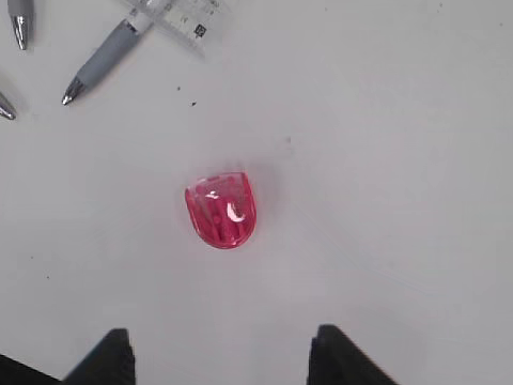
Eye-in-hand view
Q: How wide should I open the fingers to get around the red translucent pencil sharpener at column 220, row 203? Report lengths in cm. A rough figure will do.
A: 4 cm
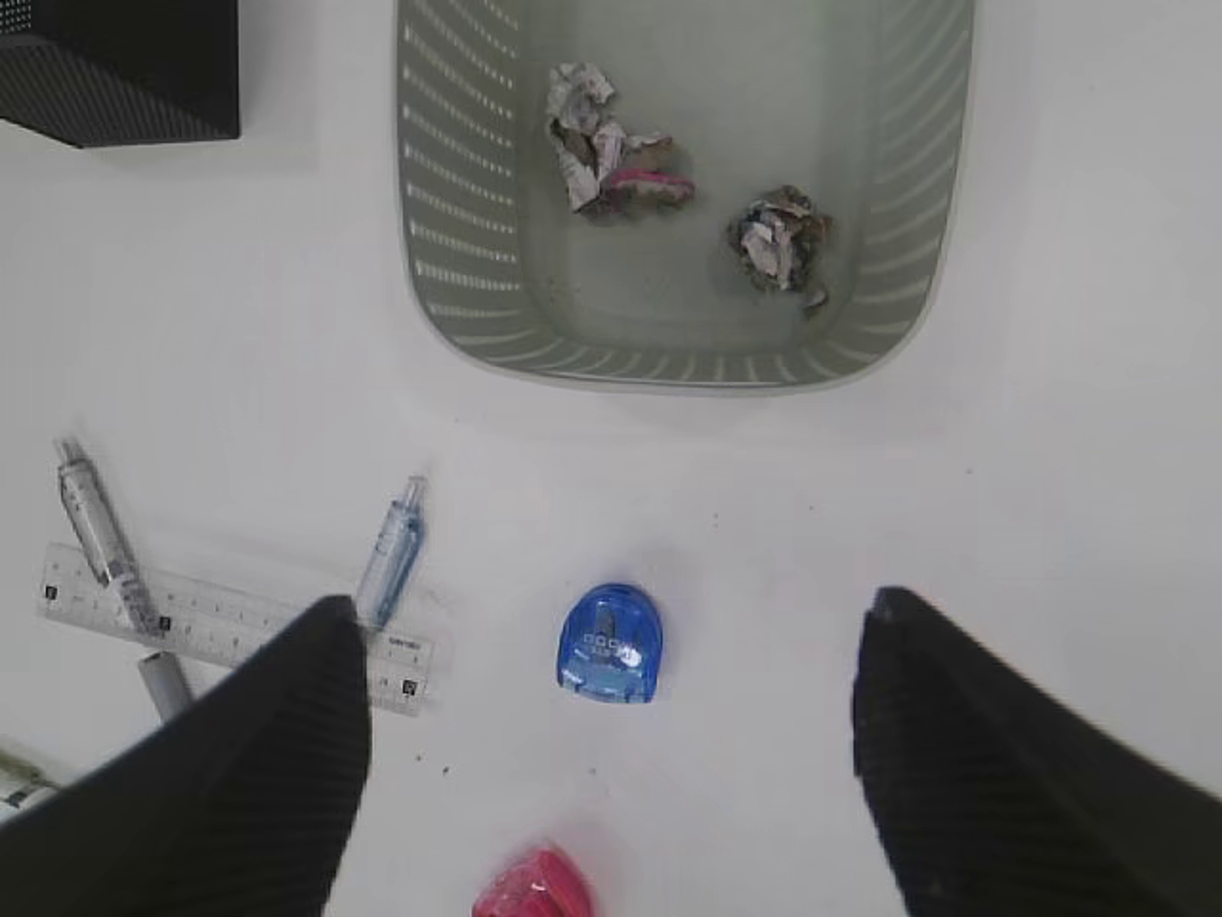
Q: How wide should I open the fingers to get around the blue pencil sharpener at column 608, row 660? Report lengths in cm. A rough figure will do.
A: 4 cm
